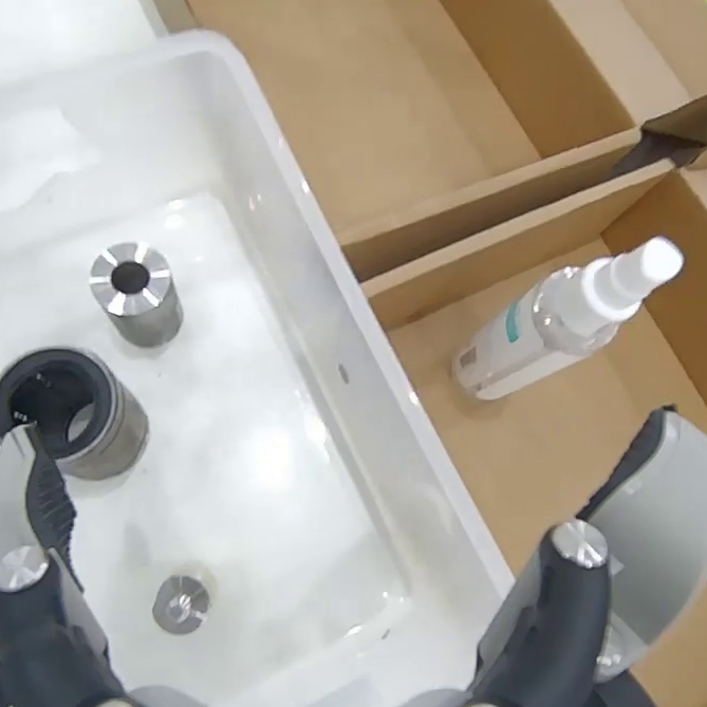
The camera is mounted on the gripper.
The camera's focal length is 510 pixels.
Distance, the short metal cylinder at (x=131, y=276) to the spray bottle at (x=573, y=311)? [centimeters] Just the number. 20.0
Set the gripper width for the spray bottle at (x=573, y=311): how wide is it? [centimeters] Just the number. 3.6
